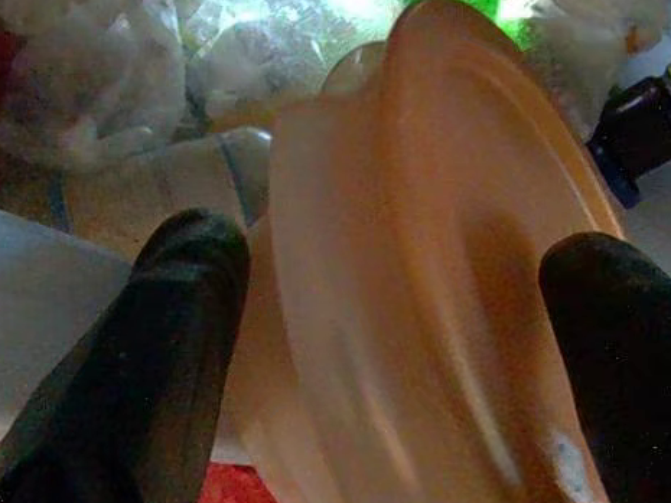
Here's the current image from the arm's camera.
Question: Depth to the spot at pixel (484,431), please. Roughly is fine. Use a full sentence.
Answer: From the viewpoint of this photo, the spot at pixel (484,431) is 0.08 m away.

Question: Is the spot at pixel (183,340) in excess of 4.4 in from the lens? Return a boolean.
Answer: False

